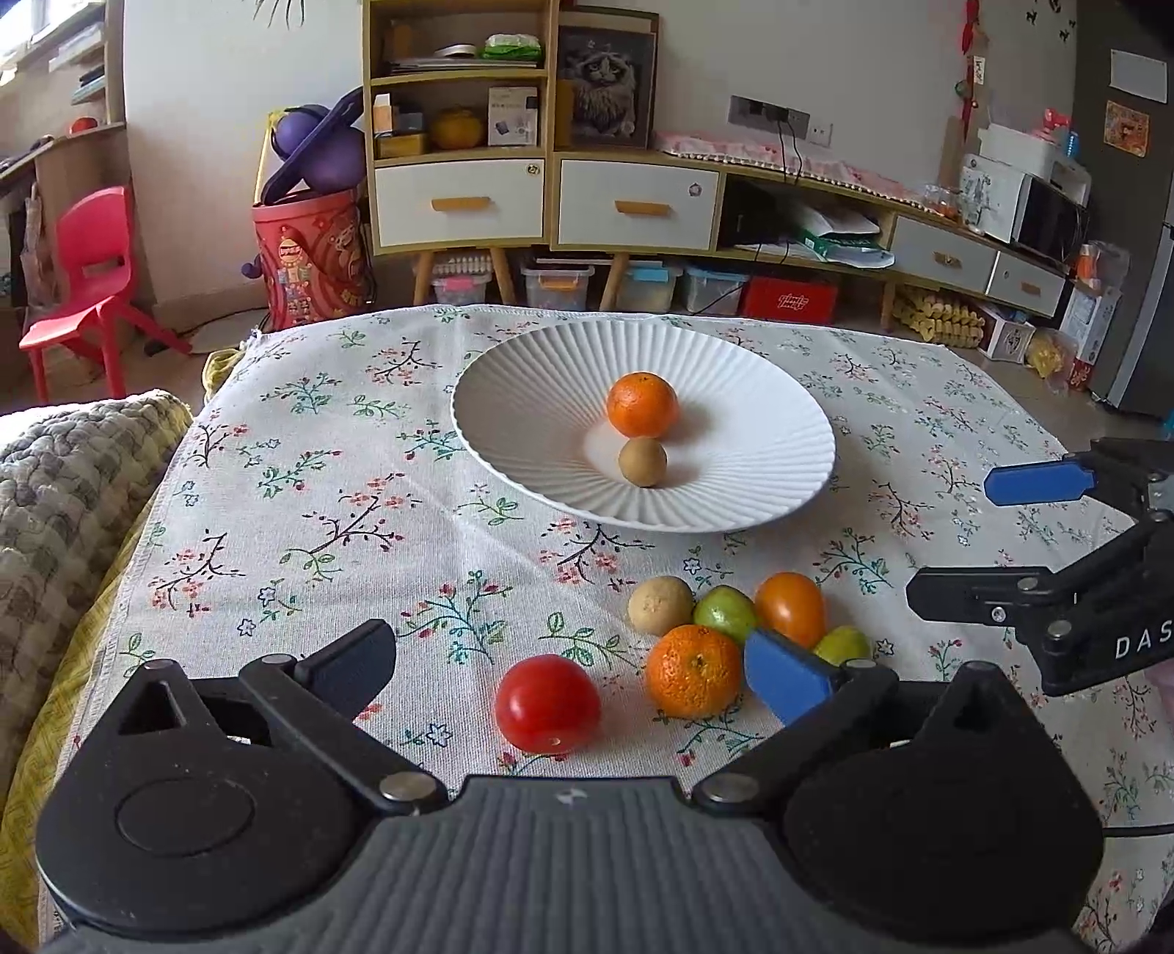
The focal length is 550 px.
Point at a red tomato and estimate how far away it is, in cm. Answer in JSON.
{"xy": [548, 704], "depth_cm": 17.0}
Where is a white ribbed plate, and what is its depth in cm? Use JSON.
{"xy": [752, 445], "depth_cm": 30.1}
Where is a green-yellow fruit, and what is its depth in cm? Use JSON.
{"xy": [727, 610], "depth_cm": 21.0}
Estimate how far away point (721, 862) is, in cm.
4.7
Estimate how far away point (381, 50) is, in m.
0.82
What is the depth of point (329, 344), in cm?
37.9
